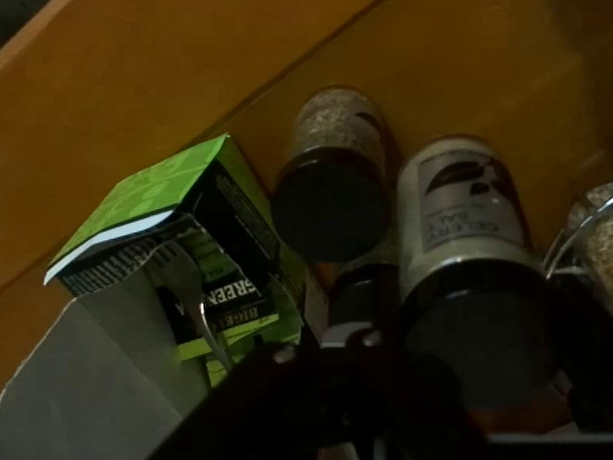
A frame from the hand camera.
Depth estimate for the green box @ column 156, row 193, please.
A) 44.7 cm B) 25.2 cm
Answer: B
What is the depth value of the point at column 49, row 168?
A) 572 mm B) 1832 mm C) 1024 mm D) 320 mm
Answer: D
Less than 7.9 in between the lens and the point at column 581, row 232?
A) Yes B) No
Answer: B
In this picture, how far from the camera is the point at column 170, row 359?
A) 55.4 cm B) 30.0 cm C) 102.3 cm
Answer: B
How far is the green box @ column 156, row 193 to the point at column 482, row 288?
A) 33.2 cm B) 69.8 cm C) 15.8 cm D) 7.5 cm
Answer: C
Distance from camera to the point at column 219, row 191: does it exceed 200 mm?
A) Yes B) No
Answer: A
